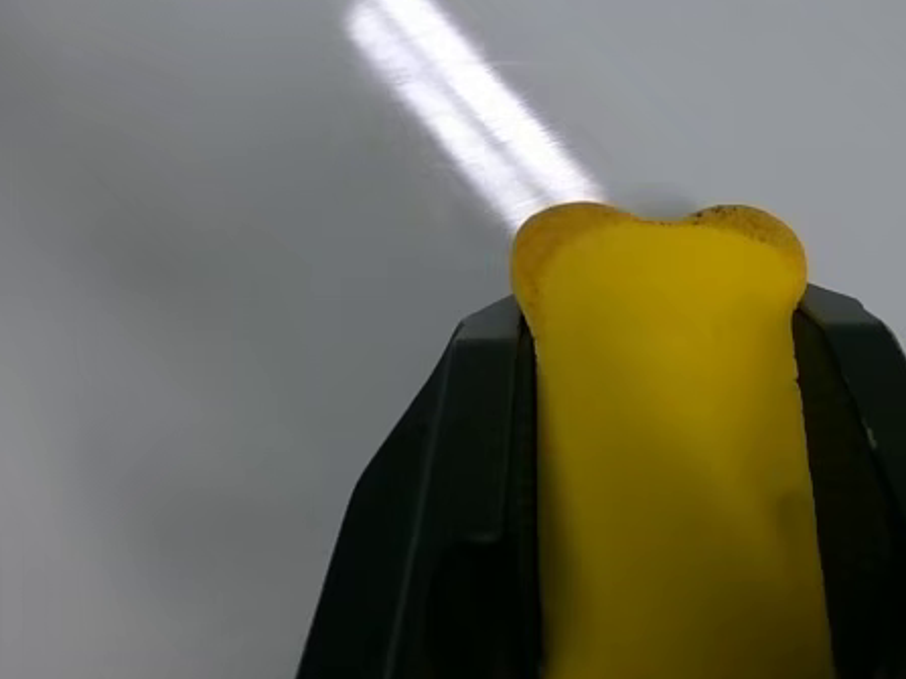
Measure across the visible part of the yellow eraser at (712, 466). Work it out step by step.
Actual size: about 2.6 cm
Edge pixels: (540, 477), (807, 461)
Apparent size = sqrt((807 - 540)^2 + (477 - 461)^2) = 267 px
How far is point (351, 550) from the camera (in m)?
0.06
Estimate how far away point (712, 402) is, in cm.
7.4
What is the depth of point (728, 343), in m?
0.08
